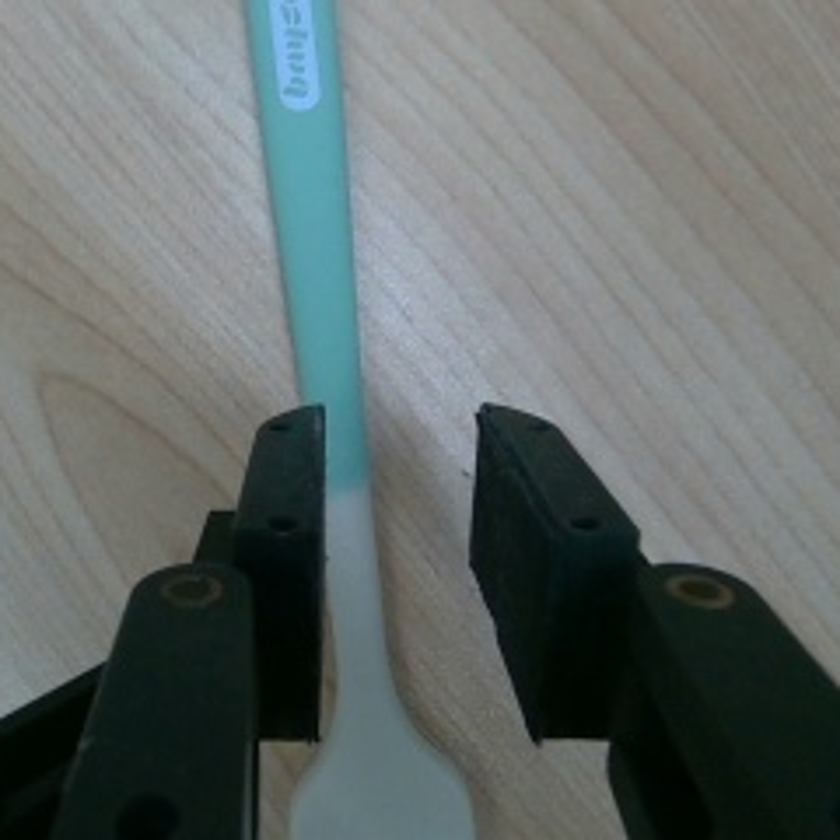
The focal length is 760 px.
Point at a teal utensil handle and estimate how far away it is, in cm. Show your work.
Pixel: (309, 183)
Opposite edges: (278, 246), (352, 239)
Apparent span = √((352 - 278)² + (246 - 239)²) = 74 px
True span ≈ 1.3 cm
Distance from the camera = focal length · true span / apparent span = 760 · 1.3 / 74 = 13.4 cm
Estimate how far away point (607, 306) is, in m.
0.135
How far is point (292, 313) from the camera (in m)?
0.131
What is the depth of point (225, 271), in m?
0.133
